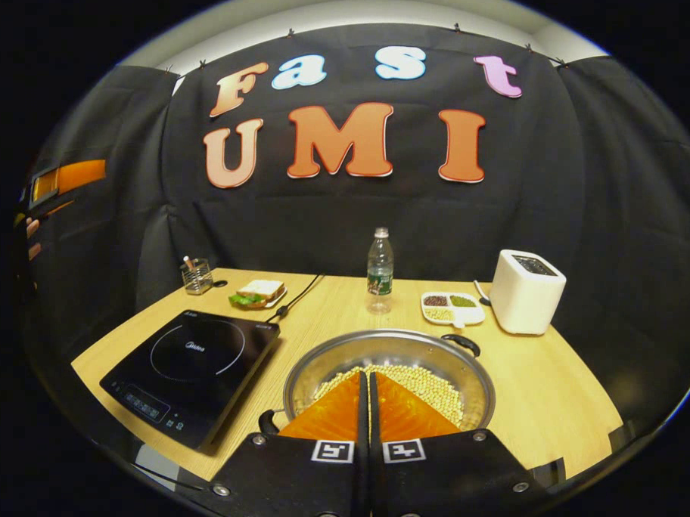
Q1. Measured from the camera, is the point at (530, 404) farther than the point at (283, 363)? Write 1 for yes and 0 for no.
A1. 0

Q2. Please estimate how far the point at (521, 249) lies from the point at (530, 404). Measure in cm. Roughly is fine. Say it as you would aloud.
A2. sixty-five centimetres

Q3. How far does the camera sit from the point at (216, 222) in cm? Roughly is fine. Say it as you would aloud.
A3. eighty-six centimetres

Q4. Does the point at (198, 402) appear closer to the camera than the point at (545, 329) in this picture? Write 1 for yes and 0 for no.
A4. 1

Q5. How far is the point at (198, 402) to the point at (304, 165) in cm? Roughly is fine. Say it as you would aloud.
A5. seventy-seven centimetres

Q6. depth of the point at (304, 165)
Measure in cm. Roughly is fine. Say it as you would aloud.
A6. seventy-five centimetres

